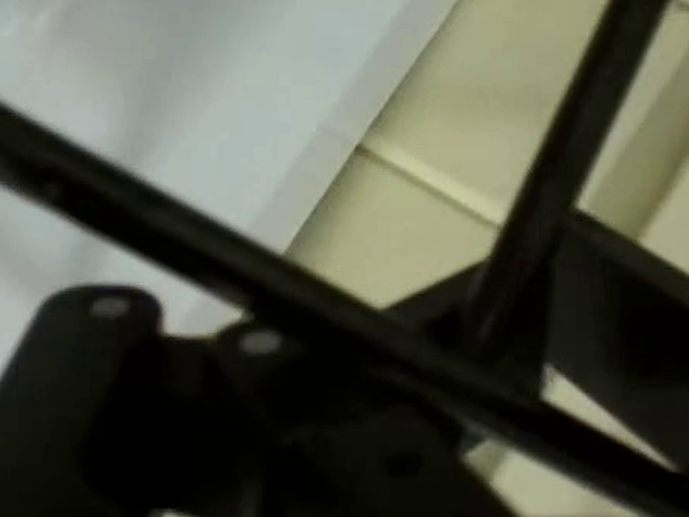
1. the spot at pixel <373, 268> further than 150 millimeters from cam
yes
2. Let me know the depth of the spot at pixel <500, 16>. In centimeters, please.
Around 33 centimeters.
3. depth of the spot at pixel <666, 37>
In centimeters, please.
Maybe 31 centimeters.
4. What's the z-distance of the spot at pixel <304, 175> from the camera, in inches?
Approximately 12 inches.
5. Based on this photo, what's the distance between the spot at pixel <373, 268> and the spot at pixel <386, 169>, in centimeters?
About 3 centimeters, straight-line.
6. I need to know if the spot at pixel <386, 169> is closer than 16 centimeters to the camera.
no
